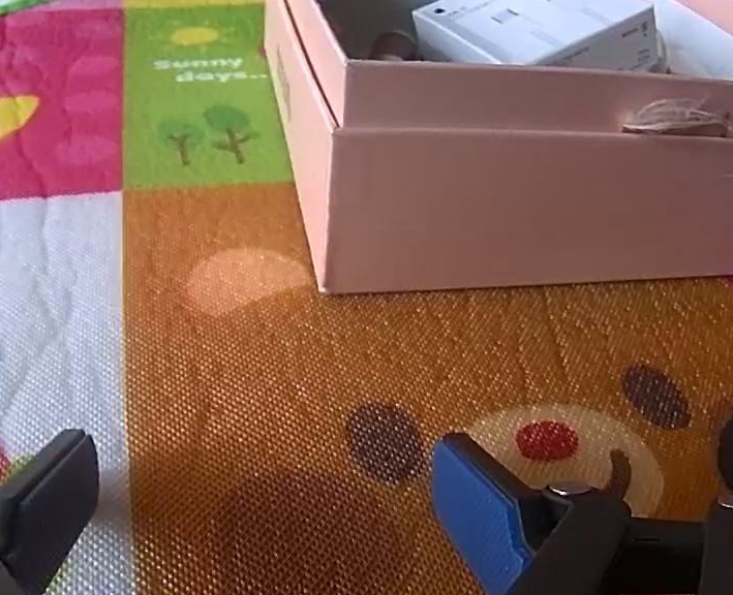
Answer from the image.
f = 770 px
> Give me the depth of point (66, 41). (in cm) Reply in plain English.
The camera is 36.3 cm from point (66, 41).
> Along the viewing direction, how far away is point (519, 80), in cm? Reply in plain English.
The camera is 18.9 cm from point (519, 80).
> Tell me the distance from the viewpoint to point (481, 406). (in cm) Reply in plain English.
Around 19.0 cm.
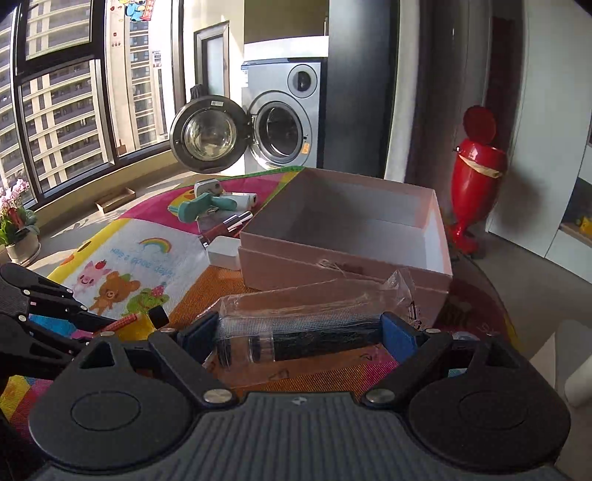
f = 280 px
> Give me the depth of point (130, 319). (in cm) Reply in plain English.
The camera is 20.9 cm from point (130, 319).
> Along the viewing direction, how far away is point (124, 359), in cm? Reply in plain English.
The camera is 6.5 cm from point (124, 359).
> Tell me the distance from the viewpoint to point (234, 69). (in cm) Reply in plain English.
Around 151.6 cm.
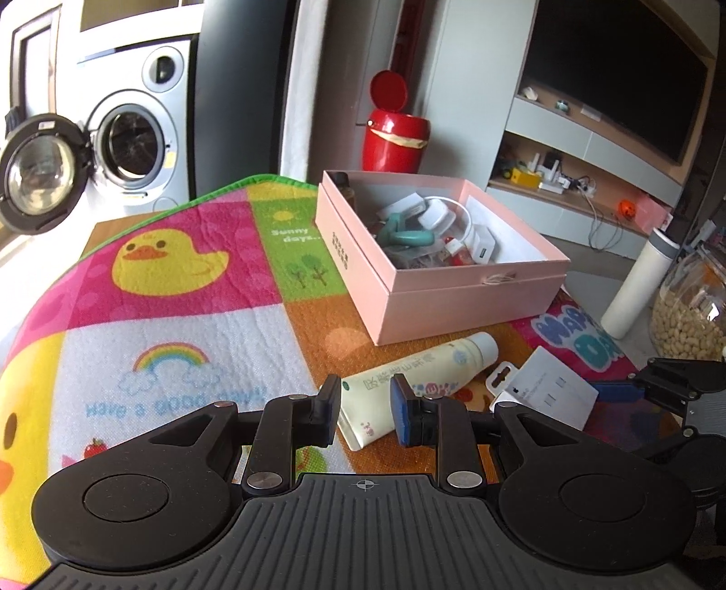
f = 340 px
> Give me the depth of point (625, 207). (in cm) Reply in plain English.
The camera is 200.9 cm from point (625, 207).
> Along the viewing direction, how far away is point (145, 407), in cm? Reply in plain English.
The camera is 17.5 cm from point (145, 407).
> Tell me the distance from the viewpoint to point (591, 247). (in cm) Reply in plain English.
Around 197.6 cm.
